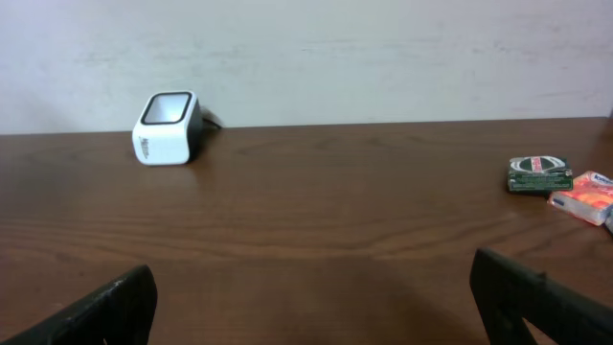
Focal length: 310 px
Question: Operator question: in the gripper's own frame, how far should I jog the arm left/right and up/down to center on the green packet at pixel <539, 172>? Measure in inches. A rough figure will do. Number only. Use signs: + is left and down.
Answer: -11, 3

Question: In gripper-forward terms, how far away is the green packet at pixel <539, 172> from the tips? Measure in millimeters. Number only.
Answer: 269

